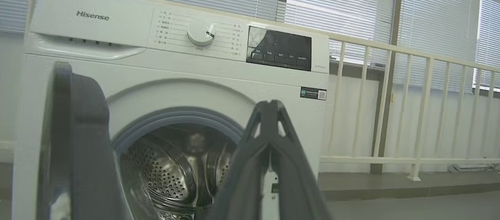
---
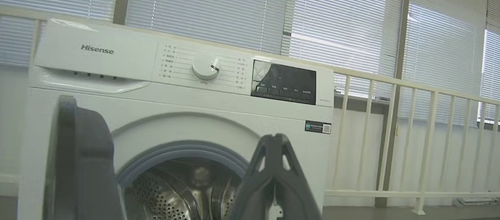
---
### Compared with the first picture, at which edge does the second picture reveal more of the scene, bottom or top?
top

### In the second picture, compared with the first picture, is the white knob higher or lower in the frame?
lower

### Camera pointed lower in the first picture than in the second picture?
yes

